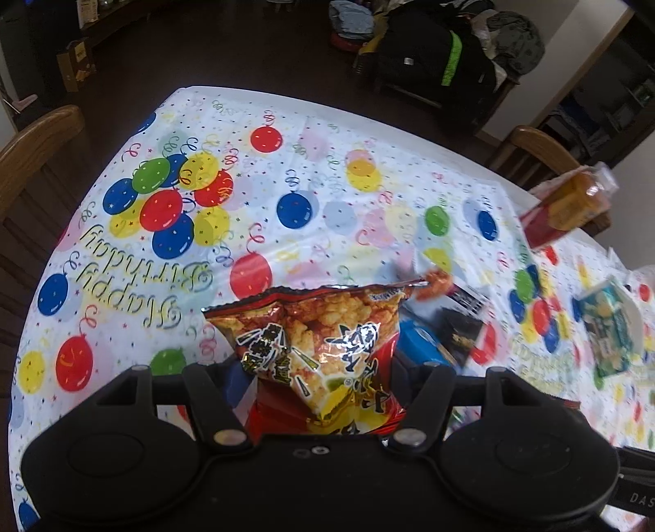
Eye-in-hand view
For this image, determine the depth of point (89, 442). [centimetres] Answer: 4.6 centimetres
Looking at this photo, what's the depth of point (213, 143) (centimetres)? Answer: 32.4 centimetres
Tell me if point (161, 95) is beyond 300 centimetres from the camera. Answer: Nope
